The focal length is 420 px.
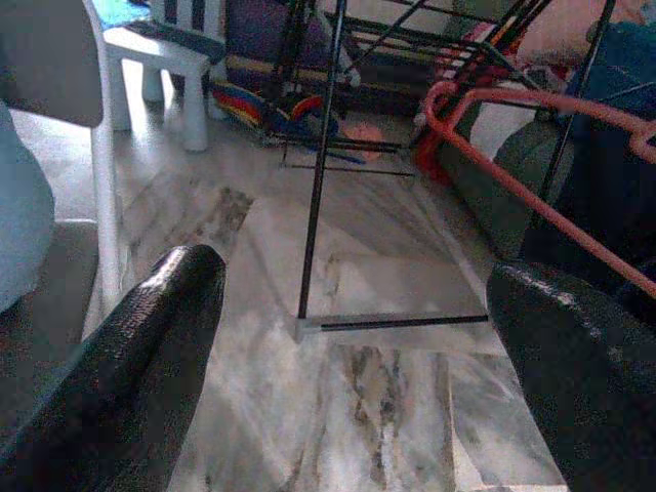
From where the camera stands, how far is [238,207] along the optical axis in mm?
1160

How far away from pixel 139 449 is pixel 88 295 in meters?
0.47

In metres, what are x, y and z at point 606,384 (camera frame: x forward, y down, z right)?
(0.064, 0.021, 0.042)

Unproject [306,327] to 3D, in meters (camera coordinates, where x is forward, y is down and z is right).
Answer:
(0.907, 0.176, -0.055)

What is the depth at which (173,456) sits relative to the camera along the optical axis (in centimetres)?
7.6

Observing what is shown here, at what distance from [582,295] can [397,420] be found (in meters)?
0.85

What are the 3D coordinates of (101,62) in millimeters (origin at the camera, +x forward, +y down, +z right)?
(391, -174, -217)

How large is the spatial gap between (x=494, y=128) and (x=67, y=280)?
3.520ft

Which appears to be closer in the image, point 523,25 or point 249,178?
point 523,25

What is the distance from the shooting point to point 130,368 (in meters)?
0.06

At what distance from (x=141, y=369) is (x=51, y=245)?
0.53m

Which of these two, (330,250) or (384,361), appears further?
(330,250)

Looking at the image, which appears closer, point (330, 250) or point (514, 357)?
point (514, 357)

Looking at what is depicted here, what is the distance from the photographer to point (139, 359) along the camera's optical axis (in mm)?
62

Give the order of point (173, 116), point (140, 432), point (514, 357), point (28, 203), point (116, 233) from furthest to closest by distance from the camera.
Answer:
point (173, 116)
point (116, 233)
point (28, 203)
point (514, 357)
point (140, 432)

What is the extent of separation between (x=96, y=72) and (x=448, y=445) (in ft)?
2.82

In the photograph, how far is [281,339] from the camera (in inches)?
35.97

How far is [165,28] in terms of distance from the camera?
1210 millimetres

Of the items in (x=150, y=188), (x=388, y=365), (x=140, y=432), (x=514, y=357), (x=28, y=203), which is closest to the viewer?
(x=140, y=432)

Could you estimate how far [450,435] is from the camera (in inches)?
33.94

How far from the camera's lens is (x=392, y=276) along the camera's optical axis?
112.8 cm

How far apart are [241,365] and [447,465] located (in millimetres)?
453

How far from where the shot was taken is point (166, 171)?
1.19 metres
